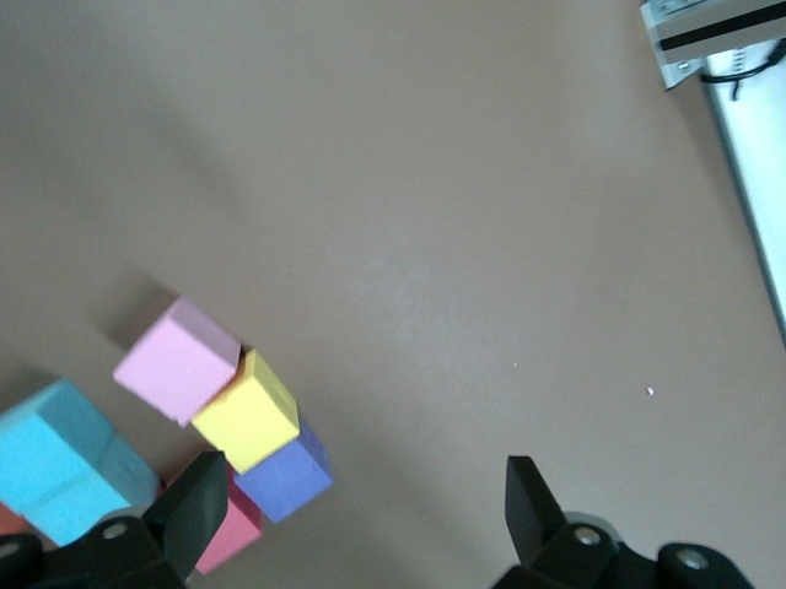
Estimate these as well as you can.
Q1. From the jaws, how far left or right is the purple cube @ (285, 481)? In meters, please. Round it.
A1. That's 0.08m left.

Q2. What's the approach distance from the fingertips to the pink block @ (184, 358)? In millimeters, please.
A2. 175mm forward.

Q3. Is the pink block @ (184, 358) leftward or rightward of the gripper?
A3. Left, judging by the image.

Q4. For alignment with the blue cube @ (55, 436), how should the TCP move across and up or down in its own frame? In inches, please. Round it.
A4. In the tool frame, pointing the fingers straight at the blue cube @ (55, 436) calls for a shift of 9in left and 2in down.

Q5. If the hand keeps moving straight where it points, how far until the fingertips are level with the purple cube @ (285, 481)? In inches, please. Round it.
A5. 9in forward.

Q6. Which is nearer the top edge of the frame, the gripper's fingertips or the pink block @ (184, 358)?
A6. The pink block @ (184, 358) is closer to the top edge than the gripper's fingertips.

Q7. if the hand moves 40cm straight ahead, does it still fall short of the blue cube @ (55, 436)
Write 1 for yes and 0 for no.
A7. 0

